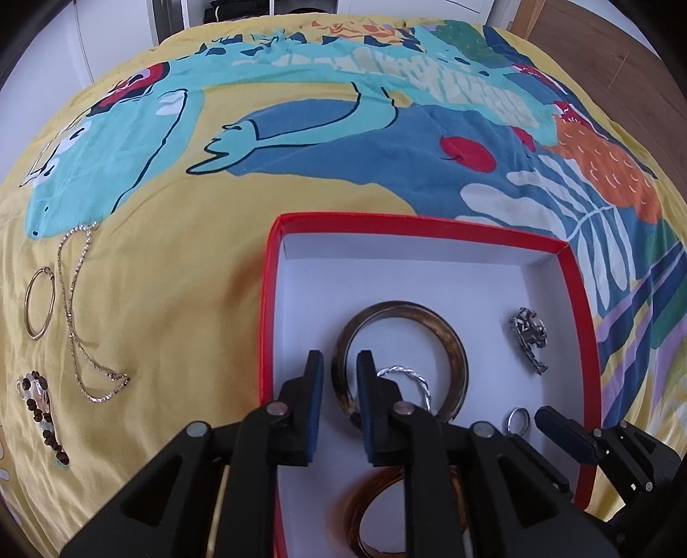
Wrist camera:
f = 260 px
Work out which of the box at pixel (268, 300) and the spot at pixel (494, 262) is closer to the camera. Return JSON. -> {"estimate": "box at pixel (268, 300)"}
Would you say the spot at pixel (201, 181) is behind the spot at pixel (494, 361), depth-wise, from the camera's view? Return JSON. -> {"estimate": true}
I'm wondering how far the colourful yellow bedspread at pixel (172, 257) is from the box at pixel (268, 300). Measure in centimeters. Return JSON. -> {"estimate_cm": 9}
